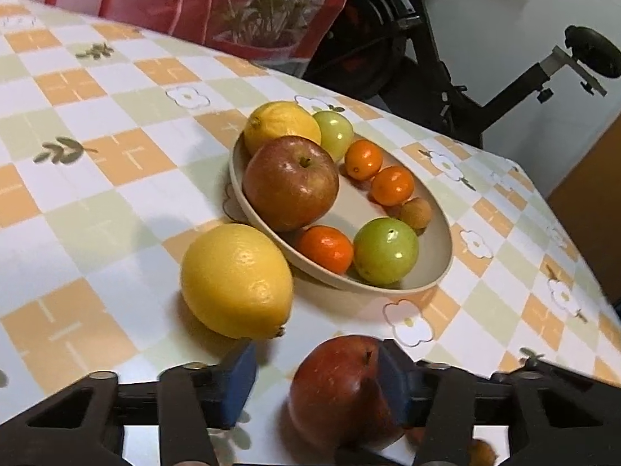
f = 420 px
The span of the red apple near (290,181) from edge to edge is 6.2 cm.
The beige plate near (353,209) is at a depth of 35.3 cm.
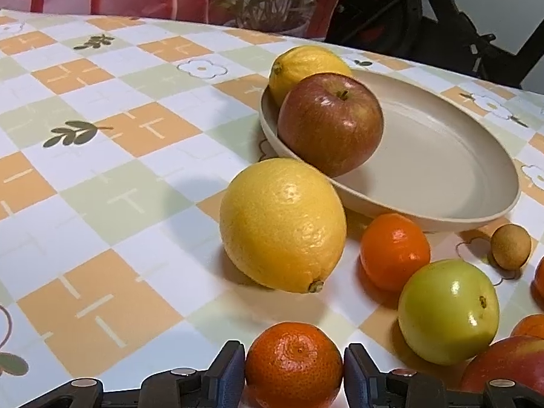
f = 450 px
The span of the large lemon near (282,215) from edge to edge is 5.6 cm.
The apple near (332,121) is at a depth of 24.2 cm.
